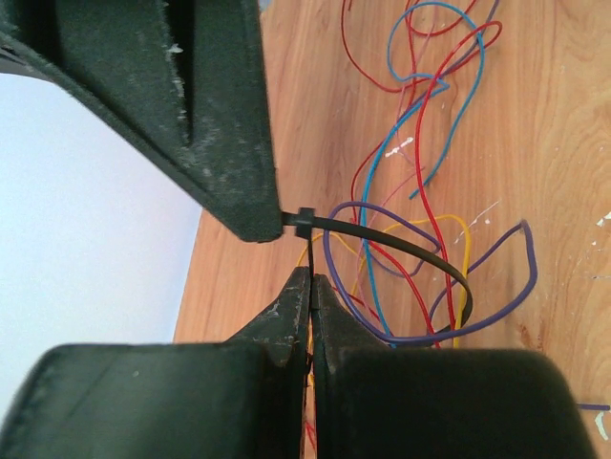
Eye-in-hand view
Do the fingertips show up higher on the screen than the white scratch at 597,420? yes
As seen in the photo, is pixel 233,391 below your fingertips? yes
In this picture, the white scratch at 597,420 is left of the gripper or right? right
